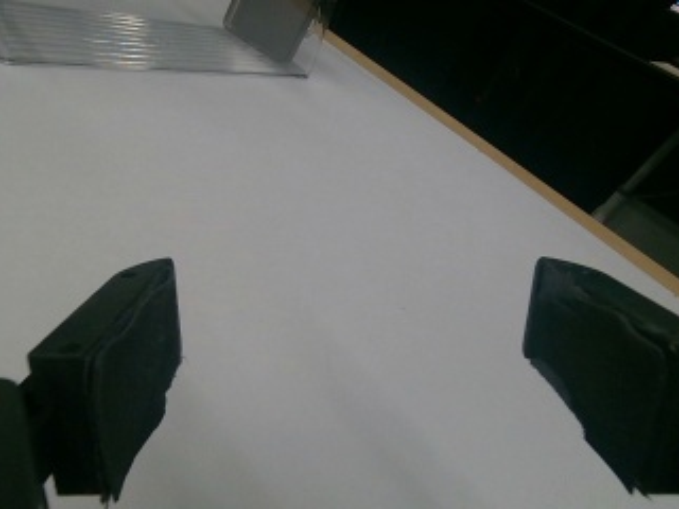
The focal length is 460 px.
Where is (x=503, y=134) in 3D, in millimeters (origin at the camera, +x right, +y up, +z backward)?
(618, 453, -1779)

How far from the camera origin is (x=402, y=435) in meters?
0.18

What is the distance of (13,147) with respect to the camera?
21.5 cm

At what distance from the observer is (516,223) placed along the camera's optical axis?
360 millimetres

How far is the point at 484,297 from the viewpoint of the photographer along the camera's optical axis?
0.27 m

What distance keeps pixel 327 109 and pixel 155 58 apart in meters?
0.14

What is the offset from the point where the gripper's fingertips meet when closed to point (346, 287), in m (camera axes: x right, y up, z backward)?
(0.002, -0.010, -0.121)

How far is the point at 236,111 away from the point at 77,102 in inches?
4.12

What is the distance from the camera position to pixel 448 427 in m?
0.19

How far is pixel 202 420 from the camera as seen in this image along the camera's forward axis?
0.508 ft

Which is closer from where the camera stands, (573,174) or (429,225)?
(429,225)

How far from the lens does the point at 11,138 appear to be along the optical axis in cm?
21.9

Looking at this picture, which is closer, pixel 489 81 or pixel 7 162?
pixel 7 162

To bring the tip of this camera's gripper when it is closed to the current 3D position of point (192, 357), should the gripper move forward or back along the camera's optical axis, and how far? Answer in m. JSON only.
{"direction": "forward", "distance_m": 0.058}

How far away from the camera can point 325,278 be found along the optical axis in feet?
0.76

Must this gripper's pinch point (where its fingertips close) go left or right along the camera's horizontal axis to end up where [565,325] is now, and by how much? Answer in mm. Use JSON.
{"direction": "right", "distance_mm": 40}

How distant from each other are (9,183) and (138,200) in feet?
0.18

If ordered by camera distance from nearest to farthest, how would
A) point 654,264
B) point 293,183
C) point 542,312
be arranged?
point 542,312 → point 293,183 → point 654,264

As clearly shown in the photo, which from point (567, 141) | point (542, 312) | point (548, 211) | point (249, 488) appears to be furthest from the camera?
point (567, 141)

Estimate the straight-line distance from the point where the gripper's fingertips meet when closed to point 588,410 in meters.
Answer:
0.06

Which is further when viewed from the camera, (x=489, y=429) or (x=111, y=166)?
(x=111, y=166)

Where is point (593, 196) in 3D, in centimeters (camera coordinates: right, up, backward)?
(94.7, 21.9, -178.2)

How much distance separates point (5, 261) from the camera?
6.66 inches

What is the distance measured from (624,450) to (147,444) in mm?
129

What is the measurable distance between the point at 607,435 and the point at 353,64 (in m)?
0.49

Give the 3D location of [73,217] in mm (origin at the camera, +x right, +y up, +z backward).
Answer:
(-119, 17, -198)

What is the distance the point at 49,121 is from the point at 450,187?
0.28 metres
